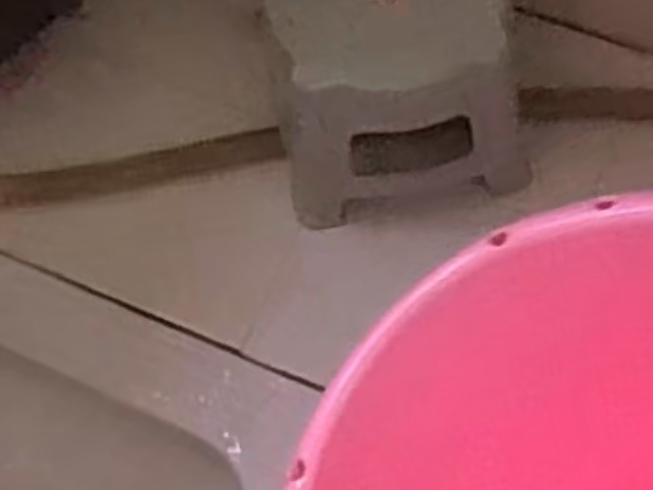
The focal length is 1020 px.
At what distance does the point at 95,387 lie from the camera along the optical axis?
1.20 m

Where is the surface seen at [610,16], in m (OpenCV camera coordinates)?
(0.348, -0.280, 1.220)

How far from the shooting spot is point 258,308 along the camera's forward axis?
3.876 ft

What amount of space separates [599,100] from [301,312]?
16.26 inches

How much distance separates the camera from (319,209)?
117.8 cm

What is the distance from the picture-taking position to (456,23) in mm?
1160

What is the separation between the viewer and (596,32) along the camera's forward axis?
1.23m

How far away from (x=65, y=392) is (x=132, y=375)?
0.08 m

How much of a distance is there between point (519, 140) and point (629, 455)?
0.38 m

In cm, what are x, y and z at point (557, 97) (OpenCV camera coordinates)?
(25.7, -16.4, 110.9)

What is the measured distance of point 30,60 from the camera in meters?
1.27

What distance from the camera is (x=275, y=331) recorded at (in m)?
1.18

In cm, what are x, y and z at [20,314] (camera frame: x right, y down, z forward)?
(-34.8, 8.0, 121.6)

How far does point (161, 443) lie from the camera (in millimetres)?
1196

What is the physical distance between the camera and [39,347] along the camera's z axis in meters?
1.21
